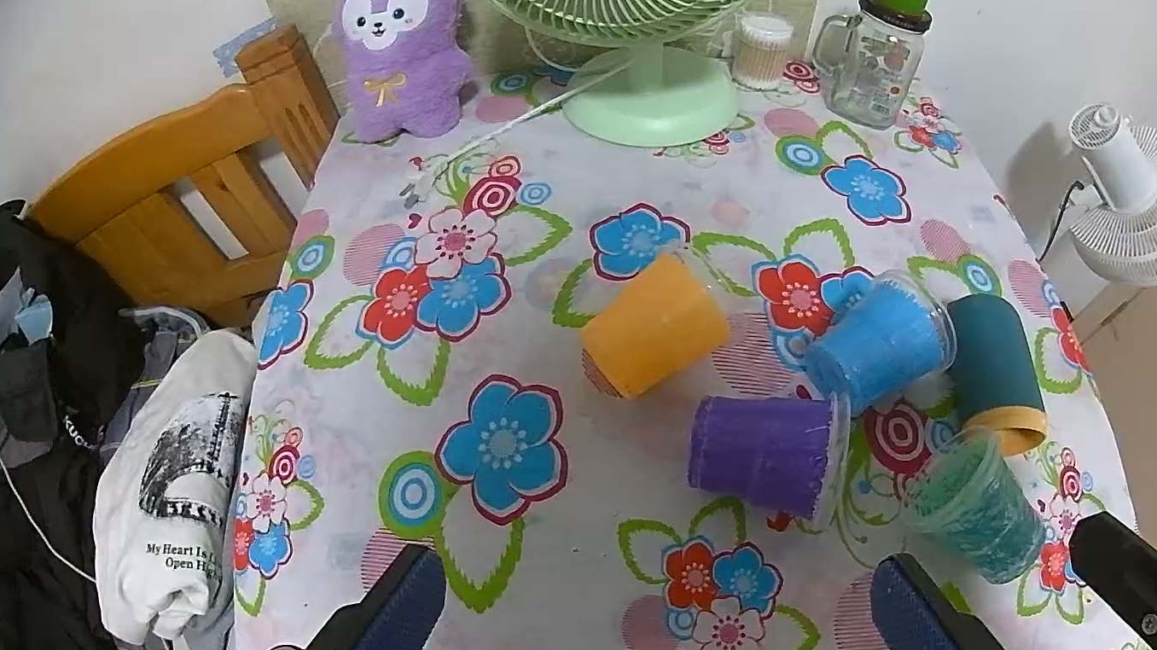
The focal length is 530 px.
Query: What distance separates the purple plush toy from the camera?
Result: About 14.8 inches.
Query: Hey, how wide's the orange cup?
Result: I'd put it at 3.2 inches.
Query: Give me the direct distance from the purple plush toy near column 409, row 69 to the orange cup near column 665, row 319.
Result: My estimate is 14.2 inches.
